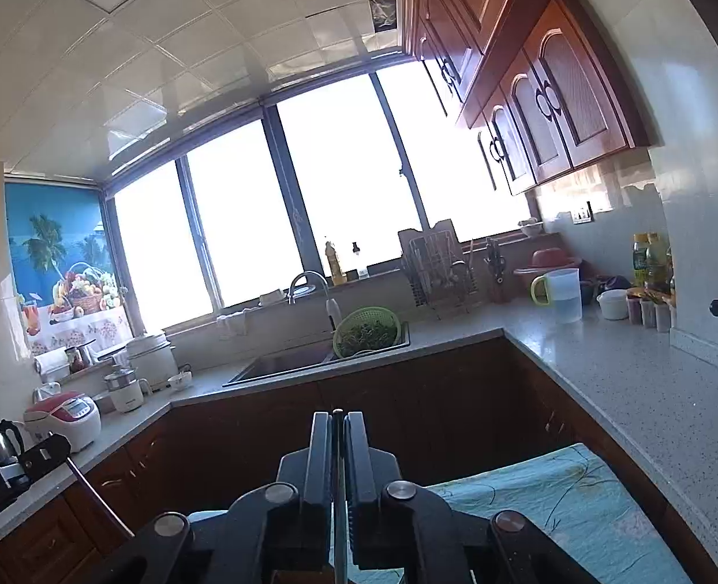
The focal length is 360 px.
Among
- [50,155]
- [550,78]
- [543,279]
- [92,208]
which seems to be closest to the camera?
[550,78]

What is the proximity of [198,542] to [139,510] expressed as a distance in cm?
142.8

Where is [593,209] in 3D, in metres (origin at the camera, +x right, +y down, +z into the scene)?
(0.992, -0.371, 1.243)

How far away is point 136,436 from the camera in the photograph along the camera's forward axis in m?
1.11

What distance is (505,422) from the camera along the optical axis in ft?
4.05

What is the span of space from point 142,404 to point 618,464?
70.89 inches

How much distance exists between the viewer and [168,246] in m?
2.09

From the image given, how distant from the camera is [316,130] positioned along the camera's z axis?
6.339 feet

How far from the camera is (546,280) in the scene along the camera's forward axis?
3.503ft

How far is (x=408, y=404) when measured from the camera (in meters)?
1.27

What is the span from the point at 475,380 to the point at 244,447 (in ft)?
3.23

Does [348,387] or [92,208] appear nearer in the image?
[348,387]

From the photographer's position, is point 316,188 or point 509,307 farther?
point 316,188

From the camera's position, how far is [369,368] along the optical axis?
126.9 cm

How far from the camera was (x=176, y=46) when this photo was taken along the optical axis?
111.7cm

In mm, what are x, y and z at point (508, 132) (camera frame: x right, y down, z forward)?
(617, -666, 1271)

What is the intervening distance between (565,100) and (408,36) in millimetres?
1163

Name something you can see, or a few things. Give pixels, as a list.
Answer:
- grey counter (643, 385)
